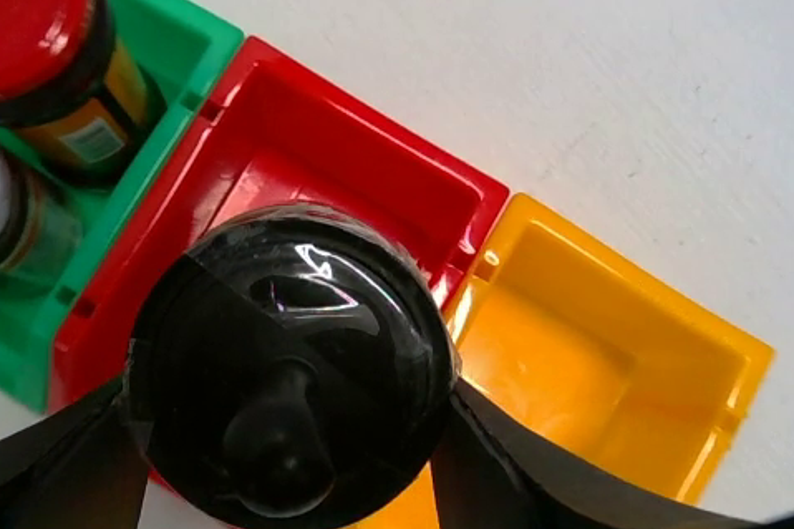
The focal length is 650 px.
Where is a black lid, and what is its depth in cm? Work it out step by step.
Location: (287, 340)
Endpoints: (200, 510), (380, 239)
Span in pixels = sqrt((380 - 200)^2 + (510 - 239)^2) = 325 px
True span: about 5.9 cm
Distance = focal length * true span / span in pixels = 650 * 5.9 / 325 = 11.8 cm
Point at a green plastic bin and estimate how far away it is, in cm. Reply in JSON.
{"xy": [146, 42], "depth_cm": 27.8}
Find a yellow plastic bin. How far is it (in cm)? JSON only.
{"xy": [619, 349], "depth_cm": 30.6}
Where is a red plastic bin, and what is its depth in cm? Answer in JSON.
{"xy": [337, 133], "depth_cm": 26.5}
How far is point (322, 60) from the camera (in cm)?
33.2
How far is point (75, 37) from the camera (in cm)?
19.4
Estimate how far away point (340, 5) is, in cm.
33.5
